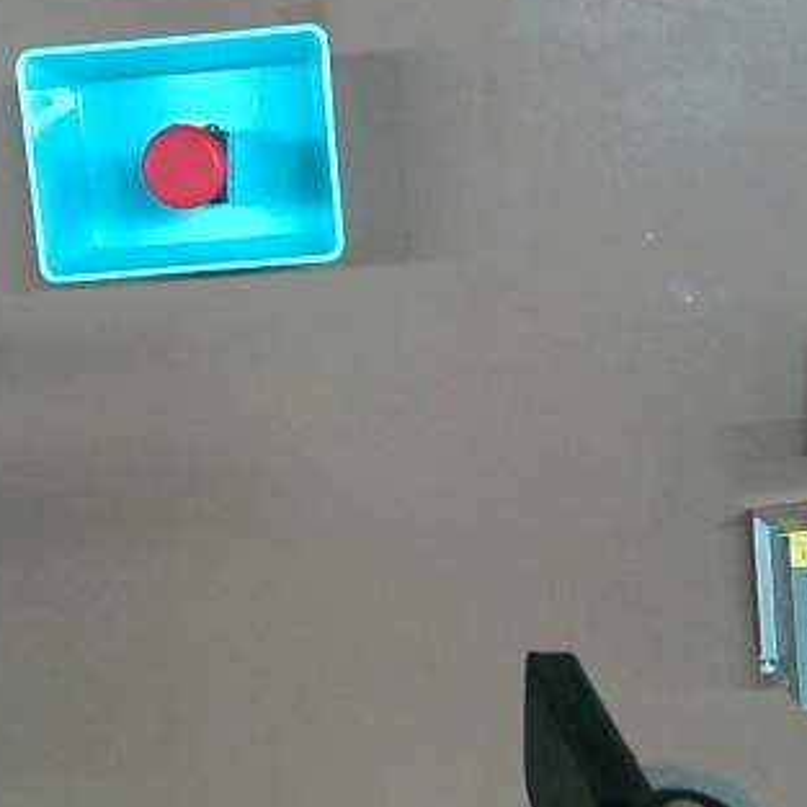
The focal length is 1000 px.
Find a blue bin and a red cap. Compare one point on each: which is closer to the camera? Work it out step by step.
Blue bin: pixel (253, 86), depth ≈ 52.5 cm
Red cap: pixel (184, 163), depth ≈ 45.5 cm
Comparison: 45.5 < 52.5
Closer to the camera: red cap
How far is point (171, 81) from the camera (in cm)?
52.6
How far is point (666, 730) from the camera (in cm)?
56.9
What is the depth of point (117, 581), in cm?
56.8
